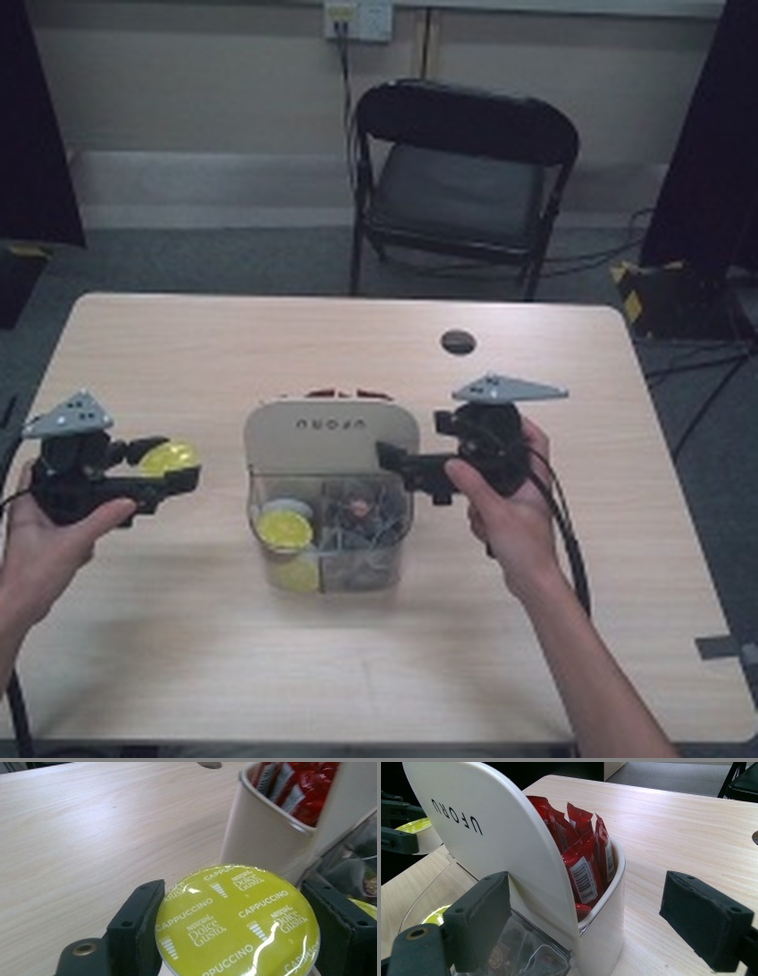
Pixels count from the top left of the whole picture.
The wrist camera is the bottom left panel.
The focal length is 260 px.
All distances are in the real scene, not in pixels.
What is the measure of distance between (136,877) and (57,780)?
210 millimetres

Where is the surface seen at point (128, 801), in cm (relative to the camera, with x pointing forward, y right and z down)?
(37.0, -8.3, -9.4)

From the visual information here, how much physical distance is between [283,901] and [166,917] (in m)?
0.04

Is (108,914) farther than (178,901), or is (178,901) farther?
(108,914)

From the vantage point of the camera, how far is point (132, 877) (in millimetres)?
276

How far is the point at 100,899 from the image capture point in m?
0.25

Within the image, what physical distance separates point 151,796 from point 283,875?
27.1 centimetres

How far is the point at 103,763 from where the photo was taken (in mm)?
431

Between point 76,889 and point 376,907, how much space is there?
0.26 metres

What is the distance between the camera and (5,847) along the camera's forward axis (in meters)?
0.28

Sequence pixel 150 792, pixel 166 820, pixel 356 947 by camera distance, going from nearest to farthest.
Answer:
pixel 356 947 < pixel 166 820 < pixel 150 792

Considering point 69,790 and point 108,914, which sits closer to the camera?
point 108,914

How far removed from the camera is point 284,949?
0.246ft

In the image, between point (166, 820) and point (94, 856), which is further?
point (166, 820)

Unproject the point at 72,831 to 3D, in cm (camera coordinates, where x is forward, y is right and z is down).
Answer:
(31.1, -13.4, -4.3)

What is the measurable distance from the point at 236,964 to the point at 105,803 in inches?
13.04

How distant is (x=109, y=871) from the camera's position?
0.28m

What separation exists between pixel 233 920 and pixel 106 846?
0.25 meters

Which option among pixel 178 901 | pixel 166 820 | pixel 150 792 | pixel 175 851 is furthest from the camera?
pixel 150 792

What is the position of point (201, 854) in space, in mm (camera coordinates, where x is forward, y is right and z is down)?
(315, 16, -17)

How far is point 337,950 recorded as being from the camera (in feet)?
0.23

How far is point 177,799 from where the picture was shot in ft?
1.28

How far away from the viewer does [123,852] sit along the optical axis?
0.30 m
